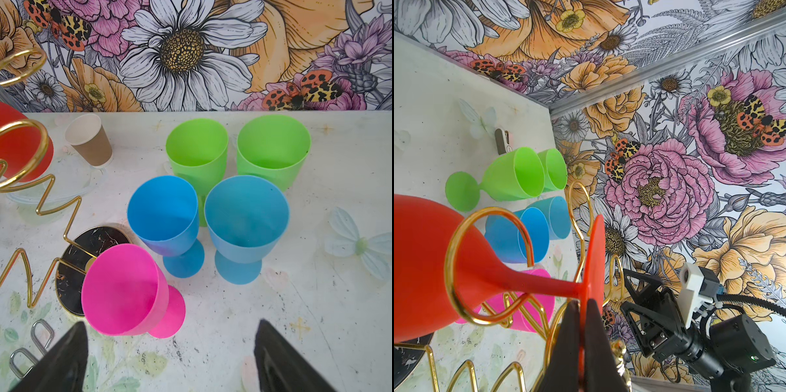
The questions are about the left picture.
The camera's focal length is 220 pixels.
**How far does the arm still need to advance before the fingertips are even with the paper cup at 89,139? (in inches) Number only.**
16

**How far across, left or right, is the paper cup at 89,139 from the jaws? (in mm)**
left: 166

